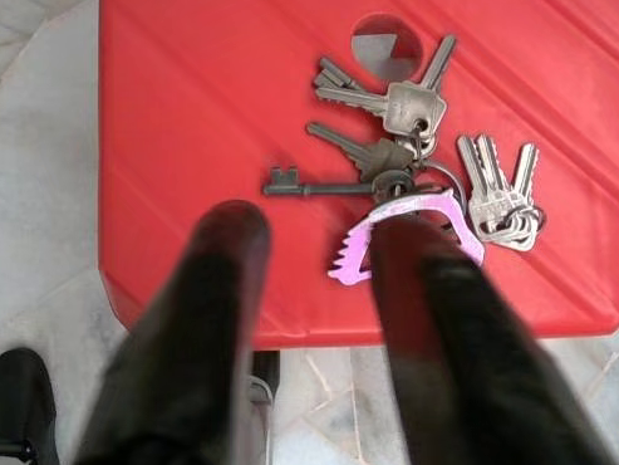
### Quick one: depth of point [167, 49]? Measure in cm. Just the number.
20.6

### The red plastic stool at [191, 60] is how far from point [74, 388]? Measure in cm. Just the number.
54.9

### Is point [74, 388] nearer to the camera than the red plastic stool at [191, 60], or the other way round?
red plastic stool at [191, 60]

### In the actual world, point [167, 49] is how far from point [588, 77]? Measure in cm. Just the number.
17.9

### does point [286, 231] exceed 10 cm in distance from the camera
yep

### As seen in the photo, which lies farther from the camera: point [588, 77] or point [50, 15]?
point [50, 15]

